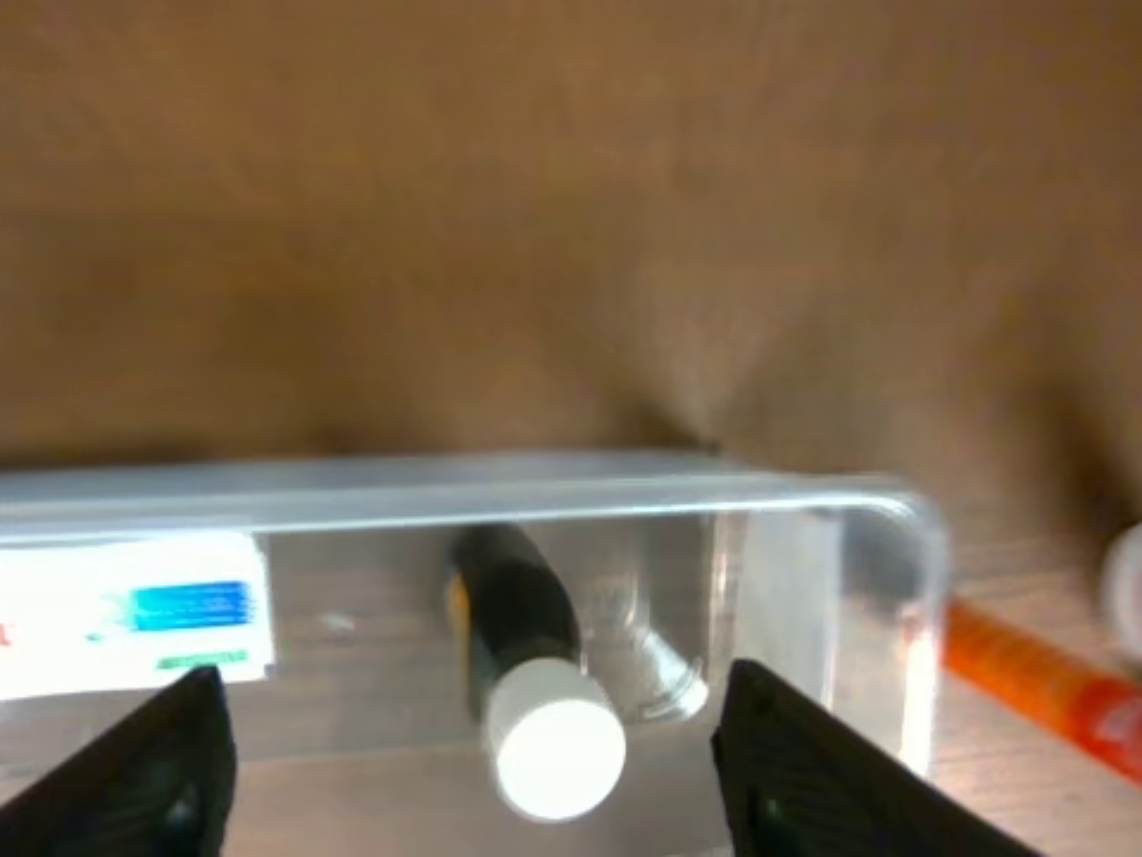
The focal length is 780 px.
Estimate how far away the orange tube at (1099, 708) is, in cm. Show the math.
Physical size ≈ 2.4 cm
Edges: (1080, 746), (1116, 679)
Apparent size = √((1116 − 1080)² + (746 − 679)²) = 76 px
Depth = focal length × physical size ÷ apparent size = 780 × 2.4 ÷ 76 = 24.6 cm
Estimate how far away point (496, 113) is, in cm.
26.5
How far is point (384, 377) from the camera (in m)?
0.27
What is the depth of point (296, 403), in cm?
26.7
